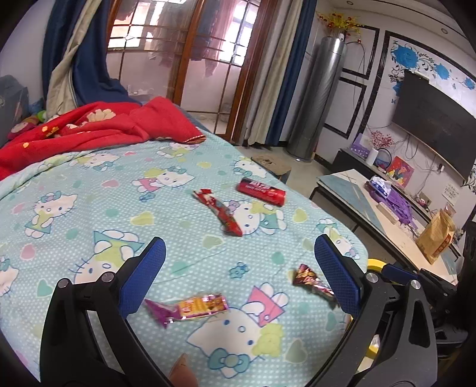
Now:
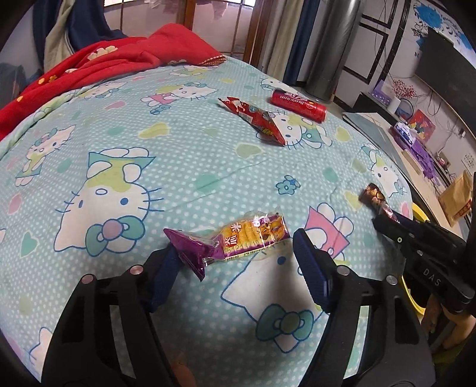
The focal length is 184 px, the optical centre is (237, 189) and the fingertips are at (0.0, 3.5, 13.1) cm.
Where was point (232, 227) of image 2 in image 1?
[186, 301]
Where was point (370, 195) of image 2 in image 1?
[301, 277]
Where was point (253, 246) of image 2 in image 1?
[202, 313]
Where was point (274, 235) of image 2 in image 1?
[217, 307]
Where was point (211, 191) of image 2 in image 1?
[182, 274]
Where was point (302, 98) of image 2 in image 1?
[265, 186]
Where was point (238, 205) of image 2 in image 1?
[200, 285]
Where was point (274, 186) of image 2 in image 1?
[228, 271]
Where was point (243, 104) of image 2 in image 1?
[212, 198]
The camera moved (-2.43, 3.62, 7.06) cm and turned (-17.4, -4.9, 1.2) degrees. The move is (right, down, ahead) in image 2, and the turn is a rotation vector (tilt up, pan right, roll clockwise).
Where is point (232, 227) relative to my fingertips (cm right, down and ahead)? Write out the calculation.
Match in image 1: (186, 301)
Lens distortion: too large to triangulate
Depth: about 11.9 cm
Right of the camera = (x - centre x) * depth / focal length = (232 - 237) * 11.9 / 184 = -0.3 cm
Down from the camera = (y - centre y) * depth / focal length = (227 - 189) * 11.9 / 184 = 2.5 cm
From the fingertips = (right, down, depth) - fingertips = (-0.3, 2.5, 11.9) - (0.0, 3.5, 13.1) = (-0.3, -1.0, -1.2) cm
Between the fingers? maybe
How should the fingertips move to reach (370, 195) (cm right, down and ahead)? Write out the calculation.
Match in image 1: (301, 277)
Lens distortion: too large to triangulate
Depth: about 16.2 cm
Right of the camera: about 14.5 cm
Down from the camera: about 0.6 cm
From the fingertips = (right, down, depth) - fingertips = (14.5, 0.6, 16.2) - (0.0, 3.5, 13.1) = (14.5, -2.9, 3.1) cm
Between the fingers? no
